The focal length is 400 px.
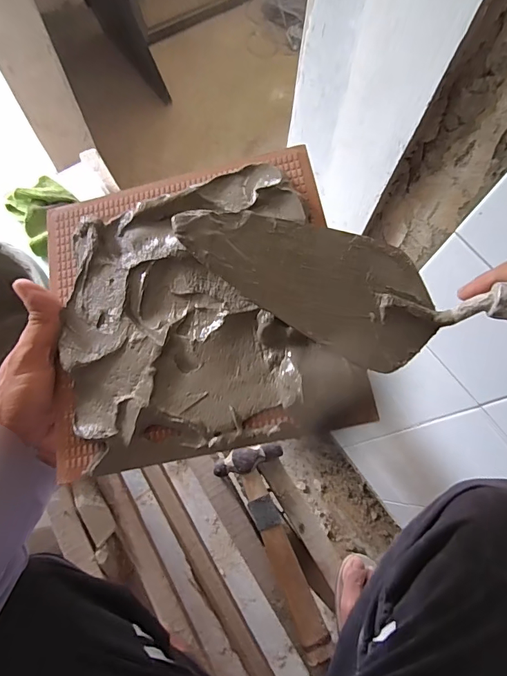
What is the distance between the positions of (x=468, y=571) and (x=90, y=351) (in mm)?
302

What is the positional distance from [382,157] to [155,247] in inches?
12.41

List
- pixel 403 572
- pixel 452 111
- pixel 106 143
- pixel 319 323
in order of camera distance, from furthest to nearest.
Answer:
pixel 106 143, pixel 452 111, pixel 403 572, pixel 319 323

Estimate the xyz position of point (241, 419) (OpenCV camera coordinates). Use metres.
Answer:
(-0.007, 0.048, 0.241)

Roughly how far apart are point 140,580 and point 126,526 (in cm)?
8.3

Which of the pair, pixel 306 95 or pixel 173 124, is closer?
pixel 306 95

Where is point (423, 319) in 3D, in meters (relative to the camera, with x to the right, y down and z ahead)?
(0.108, -0.012, 0.258)

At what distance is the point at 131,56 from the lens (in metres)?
1.861

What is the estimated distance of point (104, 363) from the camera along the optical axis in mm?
258

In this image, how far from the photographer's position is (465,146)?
40.1 centimetres

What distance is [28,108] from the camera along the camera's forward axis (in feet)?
3.567

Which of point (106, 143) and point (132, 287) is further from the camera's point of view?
point (106, 143)

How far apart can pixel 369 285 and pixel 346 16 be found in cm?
30.7

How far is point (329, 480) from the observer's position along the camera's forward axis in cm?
143.5

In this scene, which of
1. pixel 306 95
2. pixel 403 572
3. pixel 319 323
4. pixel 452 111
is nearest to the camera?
pixel 319 323

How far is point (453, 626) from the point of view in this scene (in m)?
0.286

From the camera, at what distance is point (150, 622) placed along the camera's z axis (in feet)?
1.187

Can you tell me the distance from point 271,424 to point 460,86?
35.7cm

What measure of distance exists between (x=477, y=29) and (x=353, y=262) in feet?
0.774

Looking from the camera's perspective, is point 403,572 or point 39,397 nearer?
point 39,397

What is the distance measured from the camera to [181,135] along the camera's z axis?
1.991m

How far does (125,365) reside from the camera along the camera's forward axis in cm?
25.6

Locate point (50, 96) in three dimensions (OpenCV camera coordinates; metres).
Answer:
(-0.552, -0.655, 1.096)
